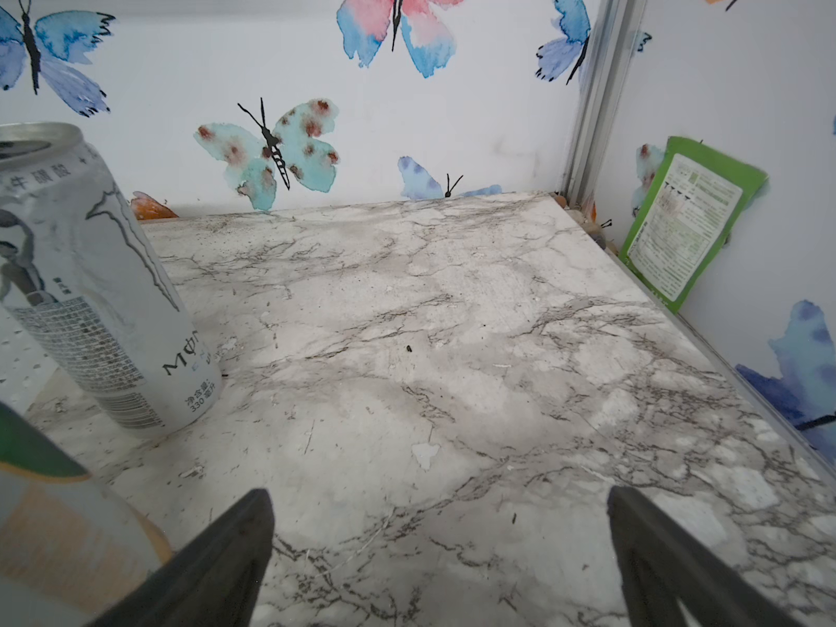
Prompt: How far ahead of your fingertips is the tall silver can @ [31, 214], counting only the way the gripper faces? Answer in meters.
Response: 0.063 meters

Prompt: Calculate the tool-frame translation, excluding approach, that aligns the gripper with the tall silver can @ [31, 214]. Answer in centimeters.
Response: 14.5 centimeters to the left, 6.1 centimeters up

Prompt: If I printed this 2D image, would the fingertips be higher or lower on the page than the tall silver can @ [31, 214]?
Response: lower

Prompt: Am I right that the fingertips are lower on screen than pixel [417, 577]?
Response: no

